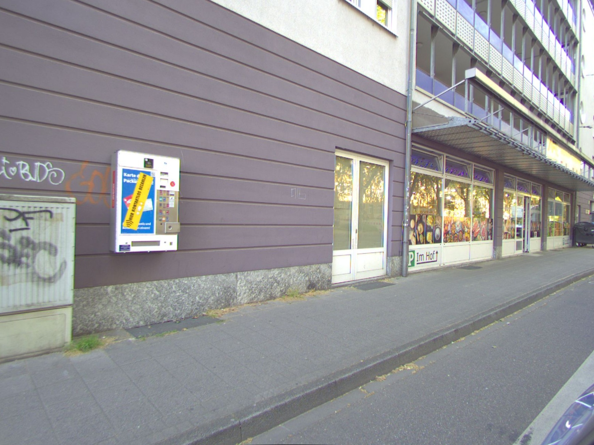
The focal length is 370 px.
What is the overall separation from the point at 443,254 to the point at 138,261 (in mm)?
8127

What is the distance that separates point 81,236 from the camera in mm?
3774

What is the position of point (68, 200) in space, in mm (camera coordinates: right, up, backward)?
(-2123, 200, -3390)

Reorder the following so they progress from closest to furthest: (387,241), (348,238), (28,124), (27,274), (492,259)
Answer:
(27,274) < (28,124) < (348,238) < (387,241) < (492,259)

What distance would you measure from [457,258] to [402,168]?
3.88 metres

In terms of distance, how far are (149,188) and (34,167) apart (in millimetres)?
1041

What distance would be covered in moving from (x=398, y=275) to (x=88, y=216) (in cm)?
620

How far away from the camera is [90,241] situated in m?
3.82

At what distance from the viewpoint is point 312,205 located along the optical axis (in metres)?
6.16

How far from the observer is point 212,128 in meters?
4.82

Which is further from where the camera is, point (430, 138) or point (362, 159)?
point (430, 138)

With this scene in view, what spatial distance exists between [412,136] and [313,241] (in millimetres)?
3731

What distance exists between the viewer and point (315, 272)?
6.25 m

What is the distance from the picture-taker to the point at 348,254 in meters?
7.06

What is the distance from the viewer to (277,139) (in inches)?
220

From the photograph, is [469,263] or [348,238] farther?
[469,263]

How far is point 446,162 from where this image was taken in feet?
38.7

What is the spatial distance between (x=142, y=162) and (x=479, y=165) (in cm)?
1106

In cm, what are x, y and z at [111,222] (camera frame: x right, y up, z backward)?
(-200, 0, -394)

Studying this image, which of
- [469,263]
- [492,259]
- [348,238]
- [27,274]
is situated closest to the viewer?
[27,274]

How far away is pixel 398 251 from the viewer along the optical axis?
8096mm

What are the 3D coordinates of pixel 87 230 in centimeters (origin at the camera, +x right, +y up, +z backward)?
(-218, -8, -380)

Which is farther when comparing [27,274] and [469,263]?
[469,263]
